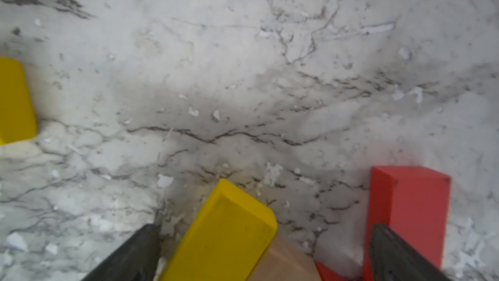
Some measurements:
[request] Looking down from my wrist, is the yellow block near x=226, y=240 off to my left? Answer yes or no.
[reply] yes
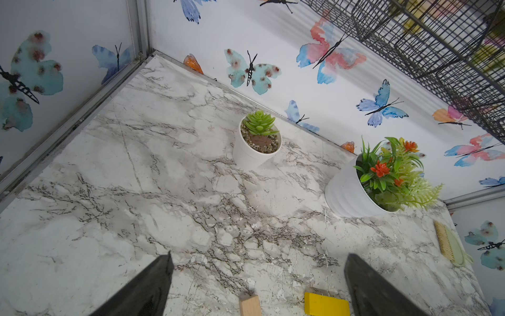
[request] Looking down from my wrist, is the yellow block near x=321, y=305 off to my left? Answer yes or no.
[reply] no
